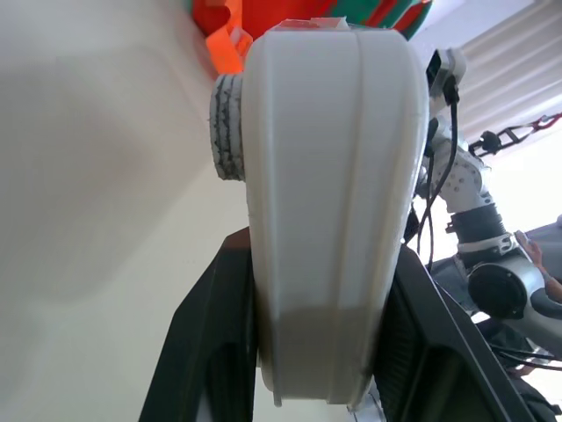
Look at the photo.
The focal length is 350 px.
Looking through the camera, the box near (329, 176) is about 0.06 m away.
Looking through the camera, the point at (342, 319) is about 0.06 m away.
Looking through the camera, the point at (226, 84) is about 0.06 m away.
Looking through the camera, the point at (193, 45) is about 0.39 m away.
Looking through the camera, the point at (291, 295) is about 0.06 m away.
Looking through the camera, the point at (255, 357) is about 0.07 m away.
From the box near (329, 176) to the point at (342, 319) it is 0.03 m.
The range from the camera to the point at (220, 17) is 0.40 m.
